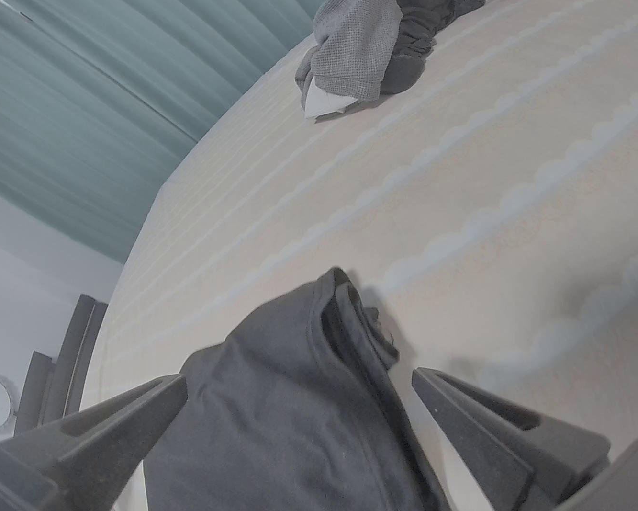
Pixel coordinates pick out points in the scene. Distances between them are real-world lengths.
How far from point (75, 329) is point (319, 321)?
2530mm

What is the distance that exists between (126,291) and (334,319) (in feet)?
2.683

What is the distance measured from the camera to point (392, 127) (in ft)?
0.729

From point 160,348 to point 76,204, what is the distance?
2.132 metres

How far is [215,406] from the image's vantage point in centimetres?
16.1

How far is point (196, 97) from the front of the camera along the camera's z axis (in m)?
1.165

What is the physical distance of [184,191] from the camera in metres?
0.705

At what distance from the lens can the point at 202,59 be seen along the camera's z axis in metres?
1.023

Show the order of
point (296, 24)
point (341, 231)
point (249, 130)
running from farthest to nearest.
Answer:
point (296, 24)
point (249, 130)
point (341, 231)

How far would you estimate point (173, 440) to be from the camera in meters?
0.168

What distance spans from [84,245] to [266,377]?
2.753m

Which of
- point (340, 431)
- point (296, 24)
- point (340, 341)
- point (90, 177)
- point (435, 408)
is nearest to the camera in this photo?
point (435, 408)

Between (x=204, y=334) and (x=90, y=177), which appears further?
(x=90, y=177)

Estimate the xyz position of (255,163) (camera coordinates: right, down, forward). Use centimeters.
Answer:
(-10.6, -15.8, 39.9)

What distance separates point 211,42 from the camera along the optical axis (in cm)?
97.0

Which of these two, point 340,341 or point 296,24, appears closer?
point 340,341

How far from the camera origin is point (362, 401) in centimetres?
11.3

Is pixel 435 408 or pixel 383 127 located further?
pixel 383 127

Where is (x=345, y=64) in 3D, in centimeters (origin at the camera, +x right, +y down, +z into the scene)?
(3.3, -20.2, 22.6)

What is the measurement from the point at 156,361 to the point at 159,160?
157.3 centimetres

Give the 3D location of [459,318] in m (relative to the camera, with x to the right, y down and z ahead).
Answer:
(0.074, 0.032, 0.121)

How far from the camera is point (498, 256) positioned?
4.76 inches

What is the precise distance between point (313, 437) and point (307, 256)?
0.137 m
